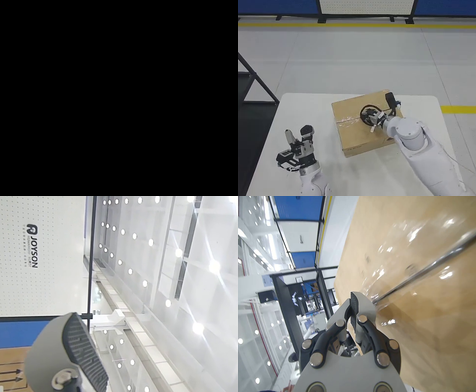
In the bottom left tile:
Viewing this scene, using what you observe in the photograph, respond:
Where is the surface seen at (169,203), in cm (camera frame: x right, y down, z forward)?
(158.1, -292.8, 650.7)

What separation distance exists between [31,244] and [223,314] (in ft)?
13.898

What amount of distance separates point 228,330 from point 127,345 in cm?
493.1

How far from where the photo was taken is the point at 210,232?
4.860 m

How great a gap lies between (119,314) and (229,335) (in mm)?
4929

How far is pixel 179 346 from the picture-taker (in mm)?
6337

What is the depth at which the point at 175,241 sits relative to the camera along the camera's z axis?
641.3cm

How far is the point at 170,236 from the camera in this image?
21.899ft

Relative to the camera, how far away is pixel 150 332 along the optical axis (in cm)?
799.1

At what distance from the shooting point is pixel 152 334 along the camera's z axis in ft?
25.670

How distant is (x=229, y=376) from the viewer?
4510 millimetres

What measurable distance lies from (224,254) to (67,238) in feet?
12.078

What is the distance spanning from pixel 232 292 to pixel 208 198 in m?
2.513

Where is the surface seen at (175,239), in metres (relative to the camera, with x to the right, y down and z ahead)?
(1.787, -1.789, 6.411)

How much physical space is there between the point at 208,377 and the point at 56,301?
4.735 meters

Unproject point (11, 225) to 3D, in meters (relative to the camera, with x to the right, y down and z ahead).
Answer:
(-0.940, -0.603, 2.151)

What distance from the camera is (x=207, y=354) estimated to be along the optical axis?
526.2cm

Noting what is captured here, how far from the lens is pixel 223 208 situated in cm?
438.0
